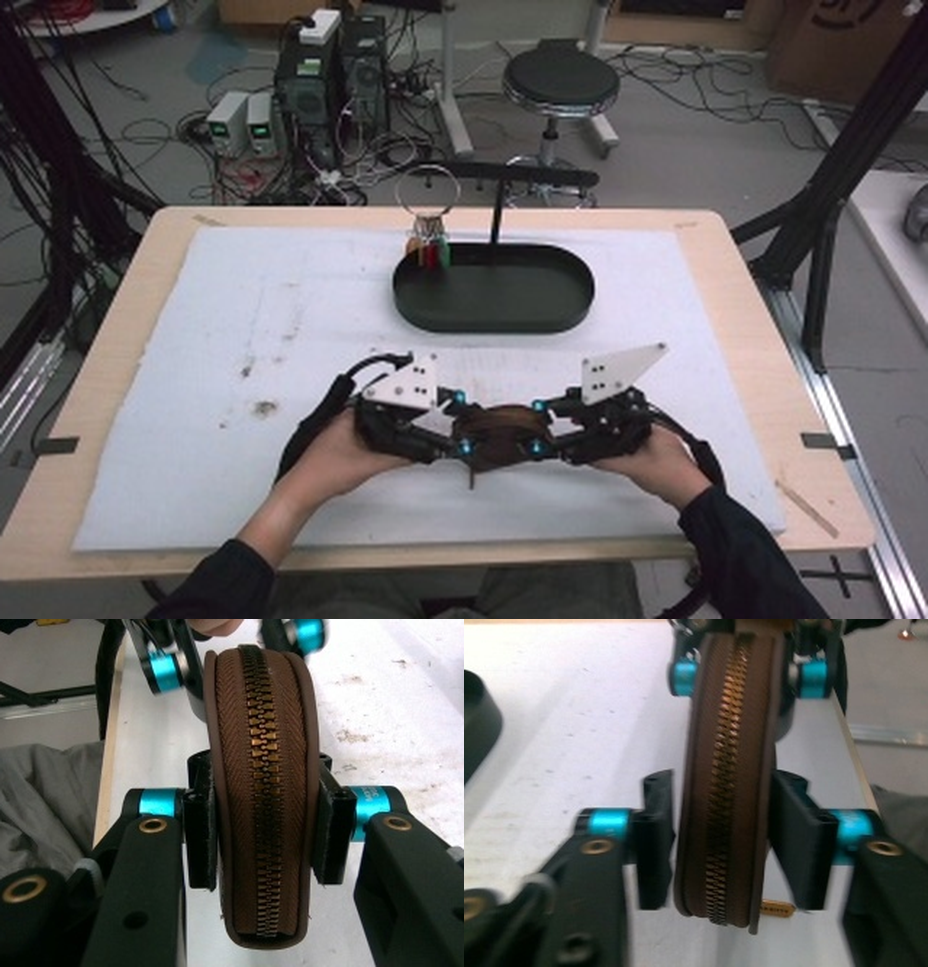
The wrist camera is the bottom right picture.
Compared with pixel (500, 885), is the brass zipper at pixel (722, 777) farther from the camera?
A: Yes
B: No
B
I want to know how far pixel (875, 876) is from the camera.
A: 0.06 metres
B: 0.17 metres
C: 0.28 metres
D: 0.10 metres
A
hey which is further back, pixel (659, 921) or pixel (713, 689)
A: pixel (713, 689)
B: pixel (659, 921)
B
